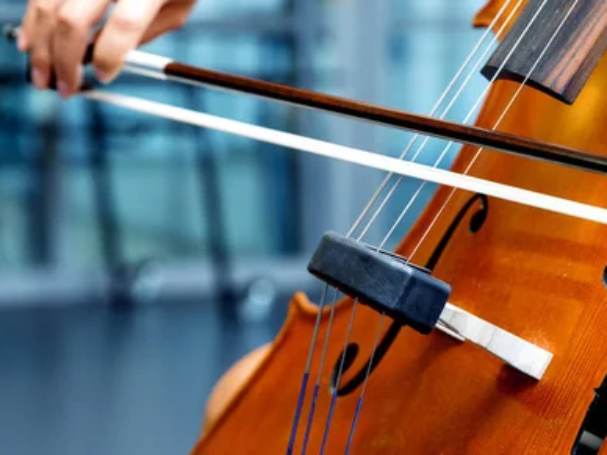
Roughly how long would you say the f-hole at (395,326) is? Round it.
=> 13 cm.
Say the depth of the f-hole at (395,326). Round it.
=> 79 cm.
